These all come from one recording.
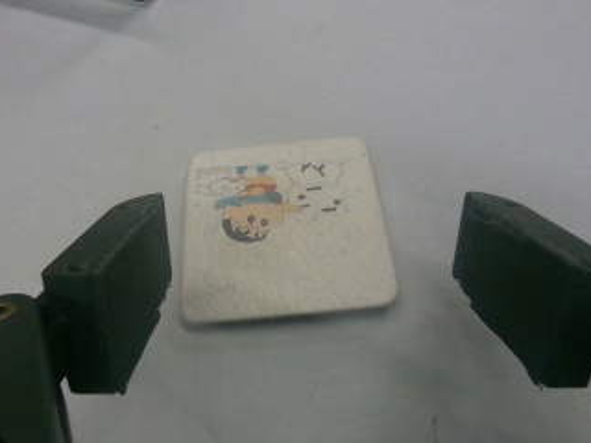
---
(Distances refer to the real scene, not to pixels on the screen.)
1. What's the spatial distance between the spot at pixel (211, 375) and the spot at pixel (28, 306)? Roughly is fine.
About 2 inches.
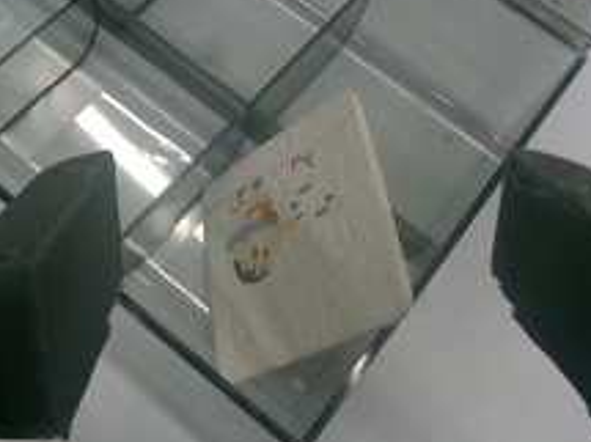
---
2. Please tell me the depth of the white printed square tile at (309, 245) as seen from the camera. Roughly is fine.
About 5 inches.
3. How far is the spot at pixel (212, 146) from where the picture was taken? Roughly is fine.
About 6 inches.
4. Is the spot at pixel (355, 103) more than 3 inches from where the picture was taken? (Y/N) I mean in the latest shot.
Y.
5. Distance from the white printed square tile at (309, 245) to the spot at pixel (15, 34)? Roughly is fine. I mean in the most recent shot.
About 5 inches.
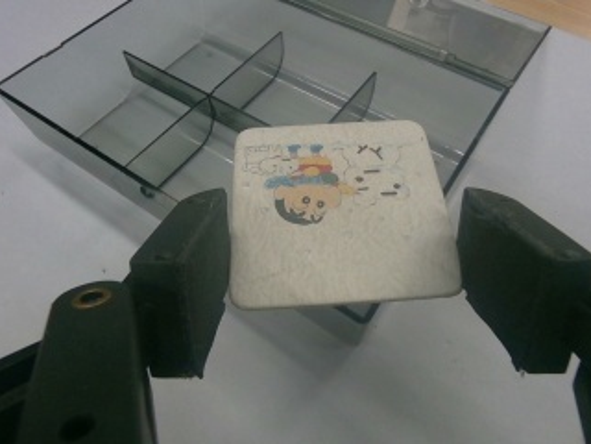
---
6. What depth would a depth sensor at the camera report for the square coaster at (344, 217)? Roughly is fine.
About 4 inches.
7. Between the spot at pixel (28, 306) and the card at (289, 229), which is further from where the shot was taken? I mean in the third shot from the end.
The card at (289, 229).
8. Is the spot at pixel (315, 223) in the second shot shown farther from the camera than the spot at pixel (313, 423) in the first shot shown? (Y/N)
Y.
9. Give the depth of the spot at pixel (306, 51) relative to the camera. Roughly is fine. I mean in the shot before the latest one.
About 7 inches.
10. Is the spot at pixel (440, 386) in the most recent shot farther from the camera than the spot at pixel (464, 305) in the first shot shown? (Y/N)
Y.
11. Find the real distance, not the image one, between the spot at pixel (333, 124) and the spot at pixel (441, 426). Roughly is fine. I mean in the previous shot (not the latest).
About 3 inches.
